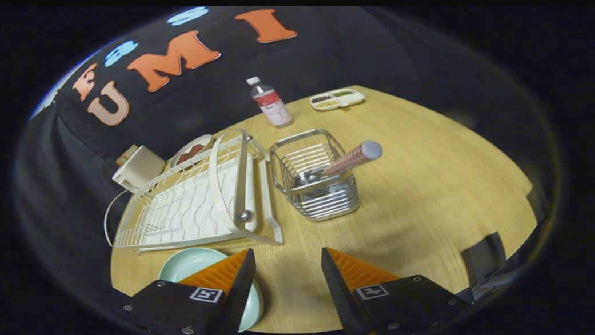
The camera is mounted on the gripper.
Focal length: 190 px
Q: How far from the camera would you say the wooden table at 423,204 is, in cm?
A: About 21.7 centimetres.
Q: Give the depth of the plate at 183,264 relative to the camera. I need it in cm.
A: About 23.4 centimetres.
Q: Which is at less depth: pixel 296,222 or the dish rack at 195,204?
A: Pixel 296,222.
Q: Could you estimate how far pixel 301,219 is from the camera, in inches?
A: About 10.5 inches.
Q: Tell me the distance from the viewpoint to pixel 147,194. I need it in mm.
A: About 450 millimetres.
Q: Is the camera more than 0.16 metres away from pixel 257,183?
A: Yes.
